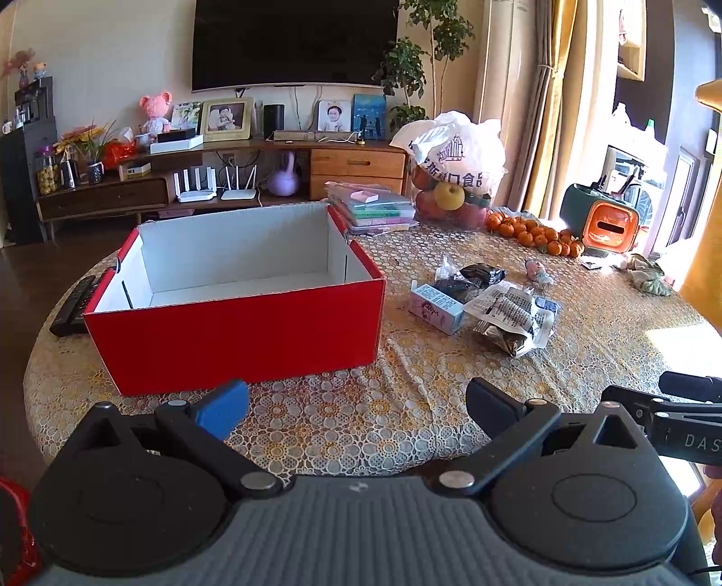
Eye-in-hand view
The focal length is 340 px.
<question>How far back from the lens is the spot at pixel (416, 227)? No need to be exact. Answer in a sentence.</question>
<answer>From where the picture was taken, the spot at pixel (416, 227) is about 0.70 meters away.</answer>
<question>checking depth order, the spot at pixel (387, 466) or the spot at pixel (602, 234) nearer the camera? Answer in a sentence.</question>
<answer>Of the two, the spot at pixel (387, 466) and the spot at pixel (602, 234), the one nearest the camera is the spot at pixel (387, 466).</answer>
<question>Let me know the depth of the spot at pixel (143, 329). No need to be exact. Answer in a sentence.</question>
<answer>The range from the camera to the spot at pixel (143, 329) is 0.24 meters.</answer>
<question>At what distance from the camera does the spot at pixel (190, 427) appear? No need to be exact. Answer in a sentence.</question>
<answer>From the viewpoint of this photo, the spot at pixel (190, 427) is 0.08 meters away.</answer>
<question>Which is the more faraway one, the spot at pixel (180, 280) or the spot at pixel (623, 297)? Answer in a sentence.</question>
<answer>Of the spot at pixel (180, 280) and the spot at pixel (623, 297), the one farther from the camera is the spot at pixel (623, 297).</answer>
